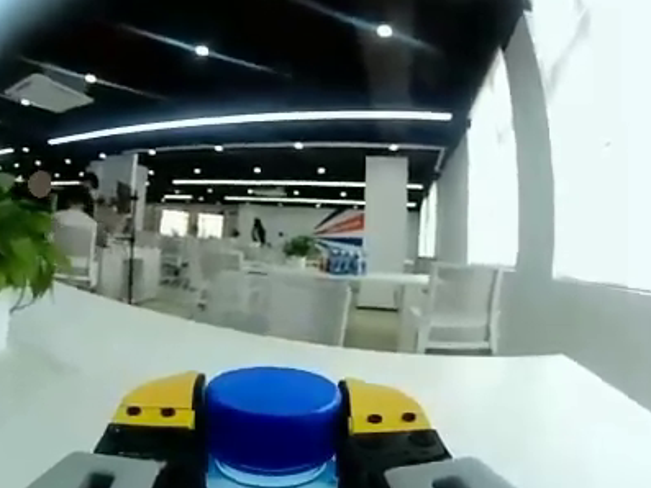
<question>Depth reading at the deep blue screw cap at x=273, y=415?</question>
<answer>0.08 m or so.</answer>
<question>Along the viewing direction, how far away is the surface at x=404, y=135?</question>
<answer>4.63 m from the camera.</answer>
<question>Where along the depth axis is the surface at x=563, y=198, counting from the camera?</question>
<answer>It's 1.65 m away.</answer>
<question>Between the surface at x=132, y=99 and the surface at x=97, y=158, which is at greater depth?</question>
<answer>I think the surface at x=97, y=158.</answer>
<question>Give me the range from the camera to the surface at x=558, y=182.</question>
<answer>Roughly 1.71 m from the viewpoint.</answer>
